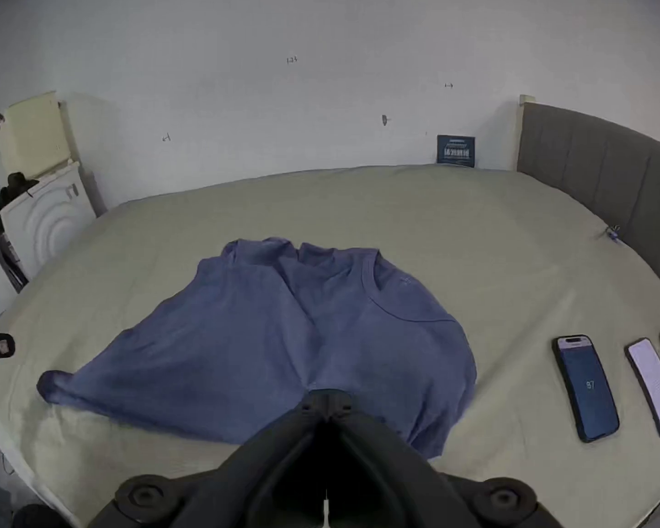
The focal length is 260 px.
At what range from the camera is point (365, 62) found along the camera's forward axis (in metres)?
0.796

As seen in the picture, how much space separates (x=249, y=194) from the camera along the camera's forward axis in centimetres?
81.6

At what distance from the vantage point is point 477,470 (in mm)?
161

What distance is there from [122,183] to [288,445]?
161.4cm

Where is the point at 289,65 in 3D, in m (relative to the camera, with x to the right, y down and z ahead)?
(-0.157, -0.768, 0.812)

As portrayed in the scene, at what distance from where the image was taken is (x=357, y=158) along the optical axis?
1.023m

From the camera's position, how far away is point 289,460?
62 millimetres

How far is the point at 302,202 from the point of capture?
2.266 feet

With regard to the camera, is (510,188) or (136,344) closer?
(136,344)

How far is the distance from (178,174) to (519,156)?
1.532 m

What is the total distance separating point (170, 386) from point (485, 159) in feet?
4.204

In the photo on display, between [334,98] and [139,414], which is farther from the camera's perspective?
[334,98]

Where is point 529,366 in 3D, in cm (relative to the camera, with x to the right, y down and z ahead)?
(24.0, 11.9, 23.5)

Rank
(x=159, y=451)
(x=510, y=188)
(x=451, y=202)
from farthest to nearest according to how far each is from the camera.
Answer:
(x=510, y=188)
(x=451, y=202)
(x=159, y=451)

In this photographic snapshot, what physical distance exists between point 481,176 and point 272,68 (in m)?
0.879

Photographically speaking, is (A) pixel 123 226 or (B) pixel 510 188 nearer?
(B) pixel 510 188

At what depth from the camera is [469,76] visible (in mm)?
775

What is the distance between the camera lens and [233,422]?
19.9 centimetres

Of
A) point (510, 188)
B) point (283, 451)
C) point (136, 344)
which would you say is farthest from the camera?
point (510, 188)

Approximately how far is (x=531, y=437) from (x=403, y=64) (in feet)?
3.708

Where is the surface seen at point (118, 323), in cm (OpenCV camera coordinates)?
(-37.5, 10.1, 35.3)

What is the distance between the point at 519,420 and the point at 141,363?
0.413 m
